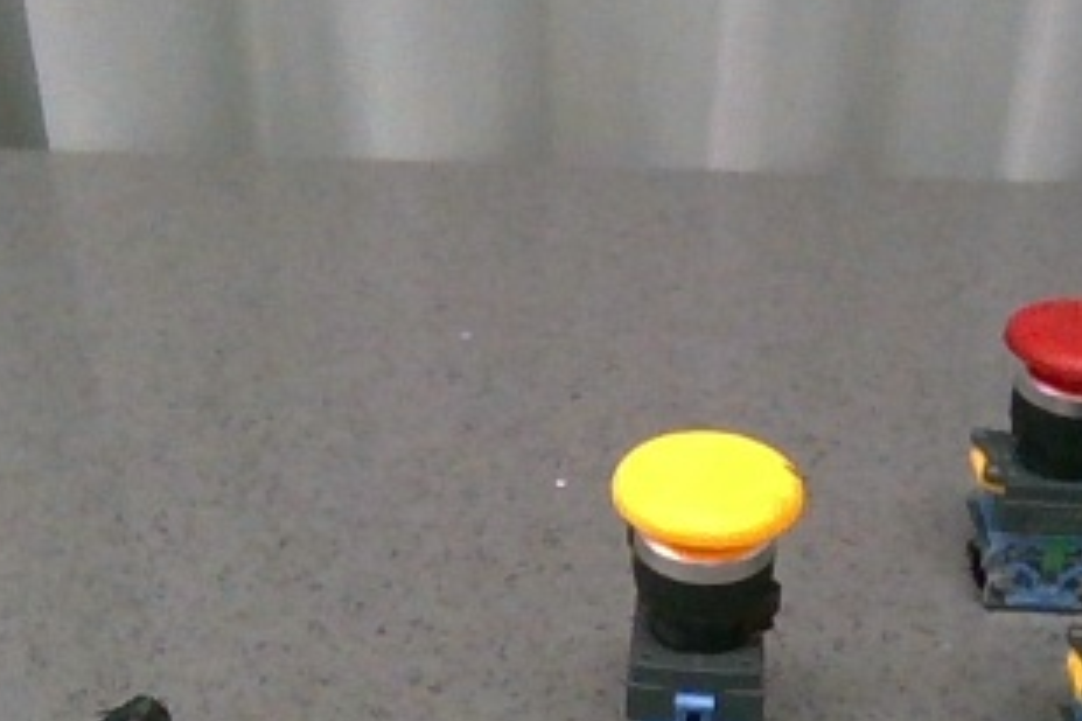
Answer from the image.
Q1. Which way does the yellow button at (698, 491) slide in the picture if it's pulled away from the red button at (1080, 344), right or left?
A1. Left.

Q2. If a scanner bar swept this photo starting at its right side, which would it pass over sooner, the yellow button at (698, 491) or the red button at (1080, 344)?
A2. The red button.

